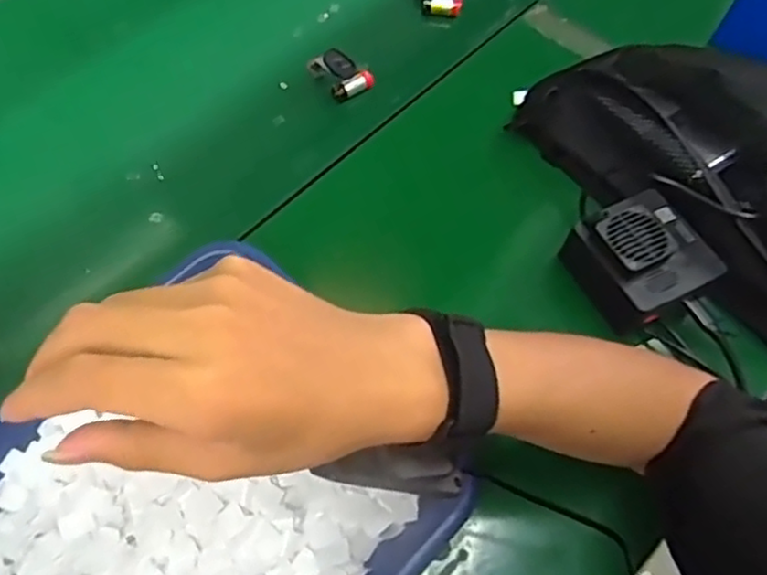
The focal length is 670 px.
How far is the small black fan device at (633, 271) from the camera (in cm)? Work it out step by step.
Opposite edges: (601, 209), (675, 305)
Physical span ≈ 8.6 cm
Apparent span = √((675 − 601)² + (305 − 209)²) = 121 px
Distance = focal length × physical span / apparent span = 670 × 8.6 / 121 = 47.6 cm
